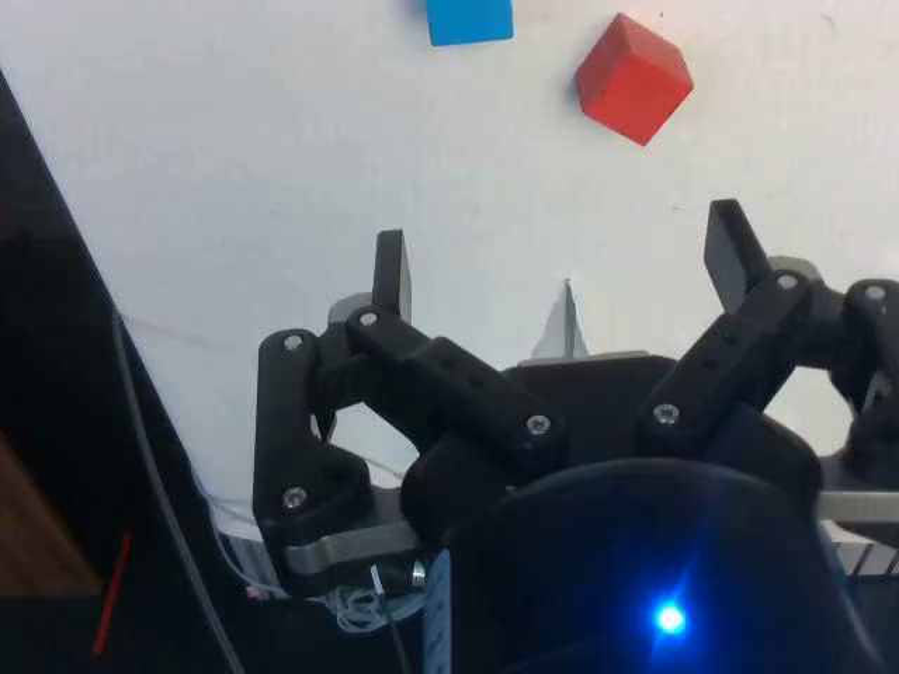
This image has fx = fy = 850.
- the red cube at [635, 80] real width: 2.6 inches.
